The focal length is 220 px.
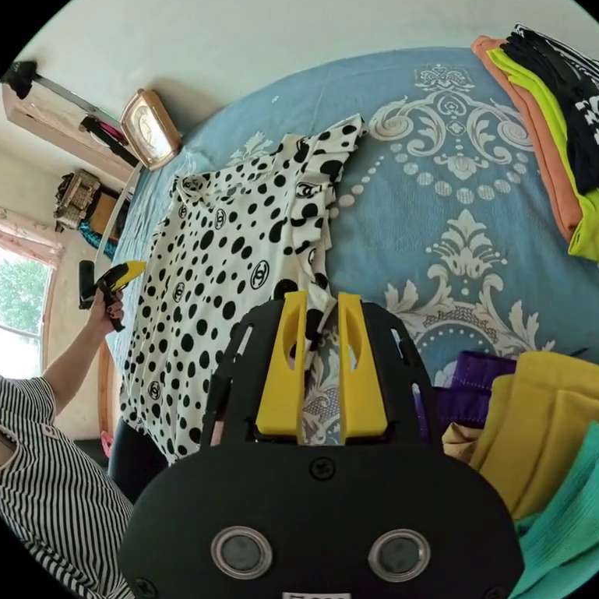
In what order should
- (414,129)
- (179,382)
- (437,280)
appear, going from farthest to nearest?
(179,382) → (414,129) → (437,280)

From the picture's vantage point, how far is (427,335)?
15.0 centimetres

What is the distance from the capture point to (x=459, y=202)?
15.6cm

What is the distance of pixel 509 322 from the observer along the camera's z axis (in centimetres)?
11.7

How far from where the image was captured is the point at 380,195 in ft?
0.654

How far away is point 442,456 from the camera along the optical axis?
0.136ft

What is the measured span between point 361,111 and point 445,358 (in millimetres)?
336

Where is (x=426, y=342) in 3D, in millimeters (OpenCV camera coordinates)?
(98, 33, 149)

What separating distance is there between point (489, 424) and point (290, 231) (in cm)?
23.2

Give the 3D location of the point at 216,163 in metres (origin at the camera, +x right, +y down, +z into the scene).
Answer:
(-0.190, -0.300, 0.420)

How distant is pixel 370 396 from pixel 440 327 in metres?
0.117

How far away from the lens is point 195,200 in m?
0.403

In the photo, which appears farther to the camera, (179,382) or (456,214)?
(179,382)

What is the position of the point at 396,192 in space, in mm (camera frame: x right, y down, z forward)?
(95, -108, 191)

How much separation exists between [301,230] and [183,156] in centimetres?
69.9

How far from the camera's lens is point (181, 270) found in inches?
14.61

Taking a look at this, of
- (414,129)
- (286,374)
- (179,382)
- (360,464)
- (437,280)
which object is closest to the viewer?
(360,464)

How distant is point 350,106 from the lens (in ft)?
0.840

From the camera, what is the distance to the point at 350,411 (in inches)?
2.45

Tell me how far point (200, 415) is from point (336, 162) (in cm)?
36.4

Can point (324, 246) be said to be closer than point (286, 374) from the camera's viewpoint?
No

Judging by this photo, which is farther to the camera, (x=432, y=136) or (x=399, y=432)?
(x=432, y=136)

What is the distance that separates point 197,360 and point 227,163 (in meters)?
0.376
